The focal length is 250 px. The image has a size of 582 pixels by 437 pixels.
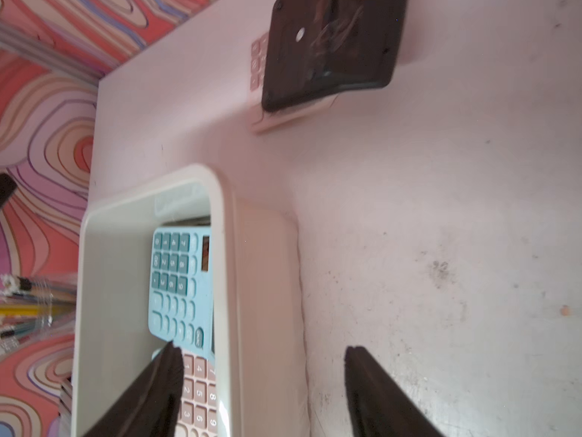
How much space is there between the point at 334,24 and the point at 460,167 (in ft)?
0.500

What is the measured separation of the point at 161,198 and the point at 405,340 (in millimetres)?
247

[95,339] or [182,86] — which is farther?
[182,86]

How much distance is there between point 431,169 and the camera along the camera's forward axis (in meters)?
0.231

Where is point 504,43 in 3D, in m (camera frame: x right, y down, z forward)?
(0.168, -0.129, 0.215)

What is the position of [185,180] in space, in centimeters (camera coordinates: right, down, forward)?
(-8.1, -2.7, 18.4)

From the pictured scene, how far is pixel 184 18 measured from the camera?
1.522 feet

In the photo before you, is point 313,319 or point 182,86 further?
point 182,86

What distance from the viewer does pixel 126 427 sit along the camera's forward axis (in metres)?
0.057

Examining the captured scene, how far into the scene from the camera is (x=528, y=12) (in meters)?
0.211

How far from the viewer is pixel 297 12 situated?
248 millimetres

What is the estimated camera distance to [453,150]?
225mm

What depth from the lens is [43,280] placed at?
0.315m

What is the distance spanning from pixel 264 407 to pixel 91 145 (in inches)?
29.39

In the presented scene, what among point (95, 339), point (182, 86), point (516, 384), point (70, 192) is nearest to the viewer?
point (516, 384)

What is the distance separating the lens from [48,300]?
31.1 cm

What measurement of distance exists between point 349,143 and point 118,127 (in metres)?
0.539

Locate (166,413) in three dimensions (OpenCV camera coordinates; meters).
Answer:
(-0.041, 0.059, 0.078)

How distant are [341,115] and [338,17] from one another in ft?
0.269

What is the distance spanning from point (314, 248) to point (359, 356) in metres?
0.189

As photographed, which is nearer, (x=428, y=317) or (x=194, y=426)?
(x=428, y=317)

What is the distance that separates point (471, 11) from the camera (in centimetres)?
22.9

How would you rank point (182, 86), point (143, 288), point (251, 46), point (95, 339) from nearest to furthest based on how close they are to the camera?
point (95, 339)
point (143, 288)
point (251, 46)
point (182, 86)
